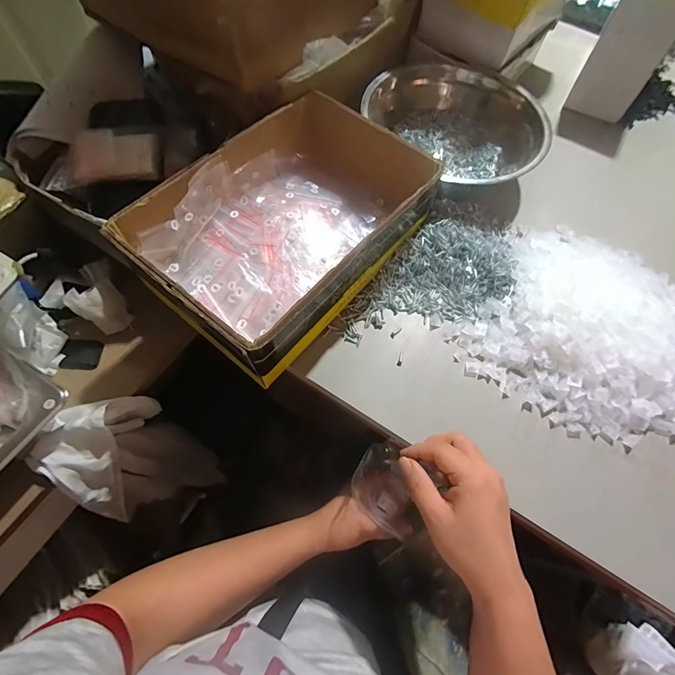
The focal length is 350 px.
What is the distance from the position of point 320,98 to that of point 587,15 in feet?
2.38

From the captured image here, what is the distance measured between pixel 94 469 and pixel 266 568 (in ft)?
0.77

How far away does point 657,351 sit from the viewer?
37.0 centimetres

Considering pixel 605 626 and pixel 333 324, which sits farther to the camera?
pixel 605 626

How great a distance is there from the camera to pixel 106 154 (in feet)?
1.33

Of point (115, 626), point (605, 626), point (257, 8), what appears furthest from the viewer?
point (605, 626)

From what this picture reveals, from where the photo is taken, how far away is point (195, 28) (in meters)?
0.35

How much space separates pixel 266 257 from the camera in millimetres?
403

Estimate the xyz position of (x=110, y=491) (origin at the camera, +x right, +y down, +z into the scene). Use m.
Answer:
(-0.296, 0.201, 0.457)

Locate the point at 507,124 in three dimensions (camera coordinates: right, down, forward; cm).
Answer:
(23.6, -29.4, 48.4)

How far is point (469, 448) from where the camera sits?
31.4 cm

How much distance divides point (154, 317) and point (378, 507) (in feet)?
1.25

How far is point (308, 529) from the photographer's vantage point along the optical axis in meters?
0.40

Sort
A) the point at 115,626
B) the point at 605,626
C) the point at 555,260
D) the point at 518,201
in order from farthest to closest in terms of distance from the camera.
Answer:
the point at 605,626
the point at 518,201
the point at 555,260
the point at 115,626

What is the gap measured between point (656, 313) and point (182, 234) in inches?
21.14

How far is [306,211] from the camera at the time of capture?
0.43 m

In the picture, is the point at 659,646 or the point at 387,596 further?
the point at 659,646

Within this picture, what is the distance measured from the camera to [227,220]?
42.2cm

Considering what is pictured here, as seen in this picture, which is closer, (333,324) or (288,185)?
(333,324)

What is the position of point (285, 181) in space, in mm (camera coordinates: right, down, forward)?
(-69, -206, 462)

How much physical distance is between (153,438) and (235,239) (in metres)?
0.32

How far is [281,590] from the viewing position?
1.368 feet
